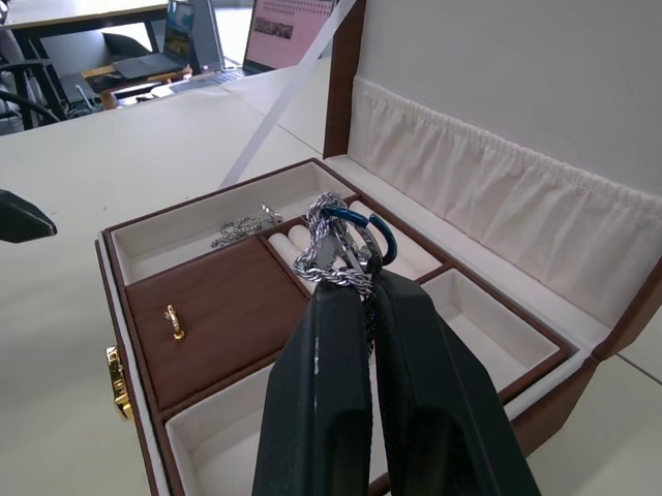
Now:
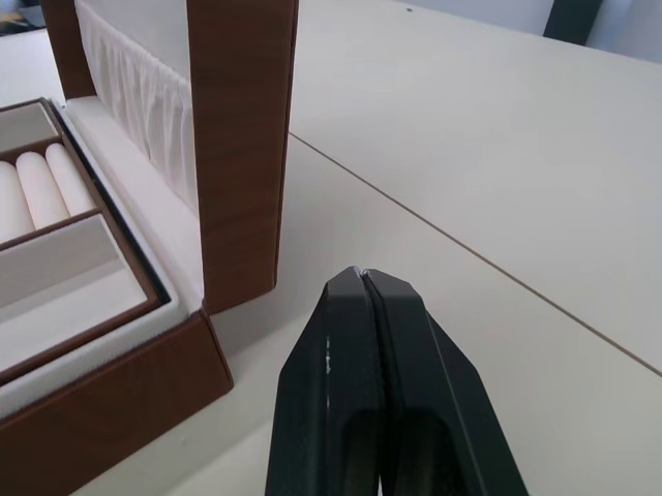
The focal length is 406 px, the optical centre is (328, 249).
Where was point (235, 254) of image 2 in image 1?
[644, 314]
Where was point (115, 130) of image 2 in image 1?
[388, 188]
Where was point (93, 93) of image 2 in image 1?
[345, 152]
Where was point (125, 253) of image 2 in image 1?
[509, 308]
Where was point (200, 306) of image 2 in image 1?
[589, 354]
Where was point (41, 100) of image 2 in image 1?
[314, 160]
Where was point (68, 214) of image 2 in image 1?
[412, 266]
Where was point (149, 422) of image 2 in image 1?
[527, 449]
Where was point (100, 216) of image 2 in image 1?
[456, 270]
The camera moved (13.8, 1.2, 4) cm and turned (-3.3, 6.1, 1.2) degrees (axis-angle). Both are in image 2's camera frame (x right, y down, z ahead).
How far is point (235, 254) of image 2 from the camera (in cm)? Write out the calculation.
Same point in image 1: (644, 314)
Lens distortion: small
With the camera's turn undone = (644, 314) rotated by (3.3, -6.1, -1.2) degrees = (579, 281)
Parallax in x = 579 - 235 = 344 px
Pixels from centre = 579 - 328 = 251 px
Depth = (focal length * move right - pixels from centre * move ahead) / parallax = (406 * 13.8 - 251 * 4) / 344 = (5602.8 - 1004) / 344 = 4598.8 / 344 = 13.4 cm
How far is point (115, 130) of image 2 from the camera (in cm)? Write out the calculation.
Same point in image 1: (388, 188)
Lens distortion: small
With the camera's turn undone = (388, 188) rotated by (3.3, -6.1, -1.2) degrees = (343, 164)
Parallax in x = 343 - 115 = 228 px
Pixels from centre = 343 - 328 = 15 px
Depth = (focal length * move right - pixels from centre * move ahead) / parallax = (406 * 13.8 - 15 * 4) / 228 = (5602.8 - 60) / 228 = 5542.8 / 228 = 24.3 cm
